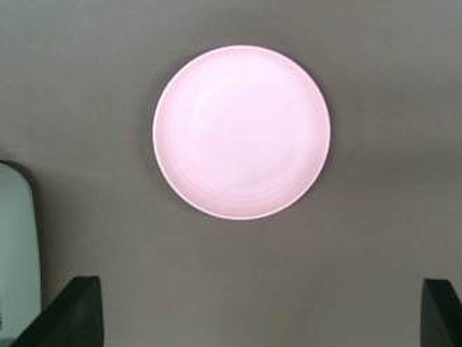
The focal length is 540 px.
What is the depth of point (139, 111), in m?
0.625
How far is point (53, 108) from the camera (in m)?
0.614
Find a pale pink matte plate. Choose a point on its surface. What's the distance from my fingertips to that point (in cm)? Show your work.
Where the fingertips would meet: pixel (261, 311), depth ≈ 16.4 cm
Pale pink matte plate: pixel (242, 132), depth ≈ 63.6 cm
Ahead = object depth - fingertip depth = 63.6 - 16.4 = 47.2 cm
Right of the fingertips ≈ -5.1 cm
Down from the fingertips ≈ -3.2 cm
Straight-line distance = sqrt(ahead^2 + right^2 + down^2) = sqrt(47.2^2 + (-5.1)^2 + (-3.2)^2) = 47.6 cm
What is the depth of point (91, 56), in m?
0.611
